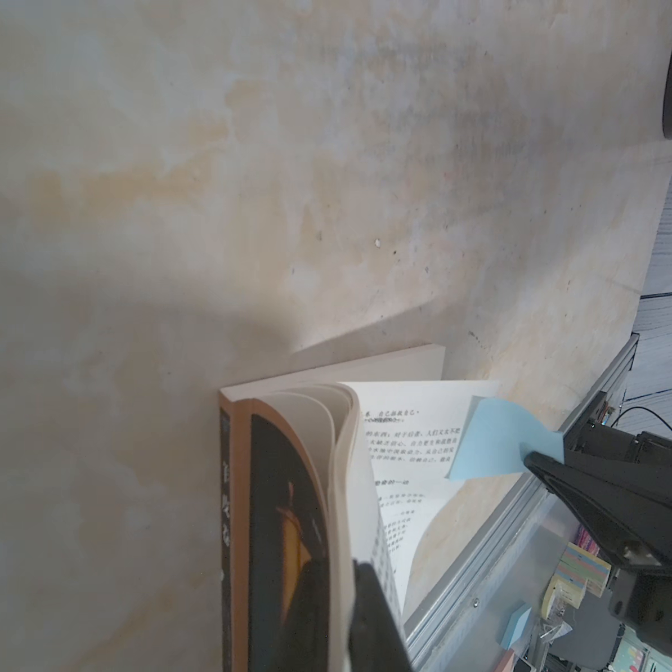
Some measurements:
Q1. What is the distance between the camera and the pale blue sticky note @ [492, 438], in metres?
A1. The estimated depth of the pale blue sticky note @ [492, 438] from the camera is 0.21 metres.

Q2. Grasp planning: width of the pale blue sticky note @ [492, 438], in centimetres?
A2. To grasp the pale blue sticky note @ [492, 438], the gripper must open about 4 centimetres.

